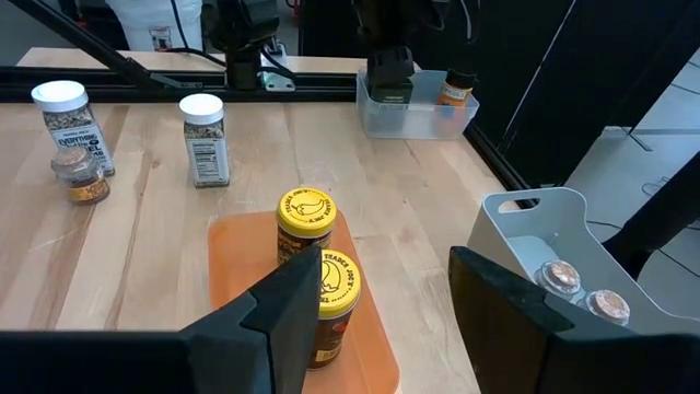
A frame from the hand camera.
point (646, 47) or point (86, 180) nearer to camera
Point (86, 180).
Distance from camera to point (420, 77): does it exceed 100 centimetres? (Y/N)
N.
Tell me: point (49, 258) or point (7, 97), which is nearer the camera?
Point (49, 258).
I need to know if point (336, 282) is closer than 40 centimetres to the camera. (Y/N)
Y.
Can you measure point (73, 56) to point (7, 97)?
Roughly 16.0 centimetres.
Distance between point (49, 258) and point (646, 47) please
Roughly 194.3 centimetres.
